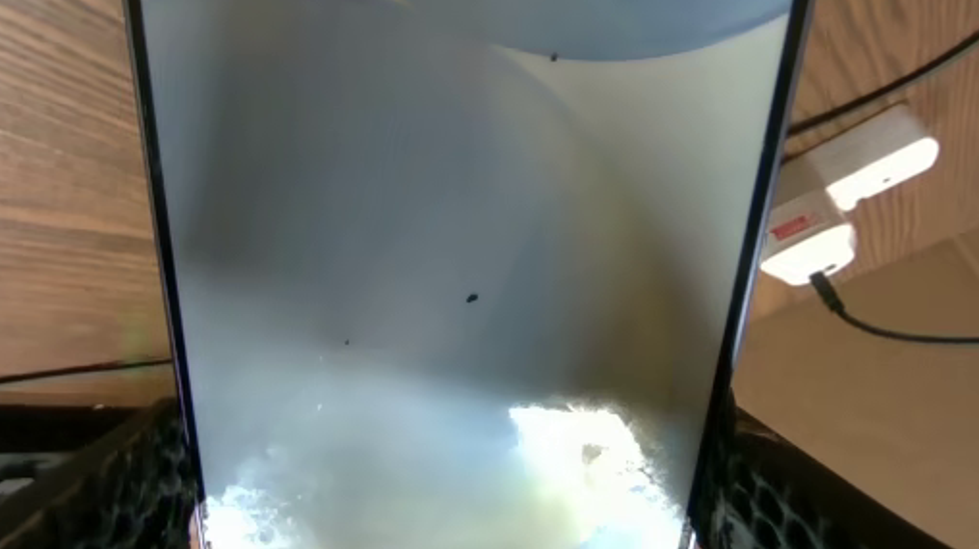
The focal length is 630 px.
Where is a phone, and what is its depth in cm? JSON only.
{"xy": [467, 52], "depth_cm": 7.0}
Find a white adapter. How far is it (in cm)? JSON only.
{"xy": [883, 153], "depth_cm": 33.2}
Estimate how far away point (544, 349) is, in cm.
8.2
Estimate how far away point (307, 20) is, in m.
0.070
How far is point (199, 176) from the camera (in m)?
0.076
